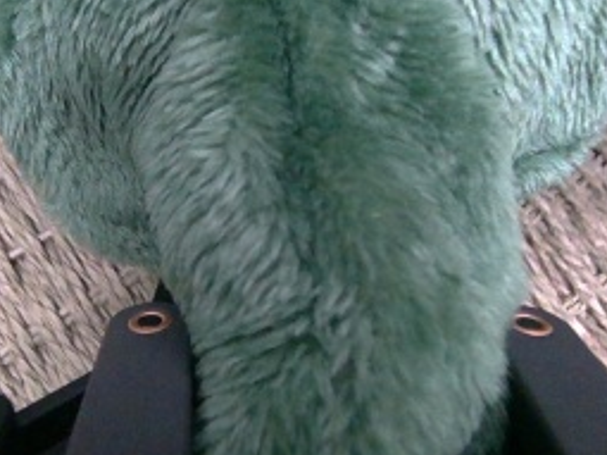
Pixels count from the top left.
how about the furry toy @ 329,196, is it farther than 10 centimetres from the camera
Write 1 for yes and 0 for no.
0

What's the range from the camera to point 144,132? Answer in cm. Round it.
Point 144,132 sits about 7 centimetres away.

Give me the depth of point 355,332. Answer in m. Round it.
Maybe 0.06 metres.

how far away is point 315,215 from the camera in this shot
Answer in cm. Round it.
I'd say 6 centimetres.

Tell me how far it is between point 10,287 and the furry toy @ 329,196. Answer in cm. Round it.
~13 centimetres

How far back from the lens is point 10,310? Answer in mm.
Somewhere near 150 millimetres.

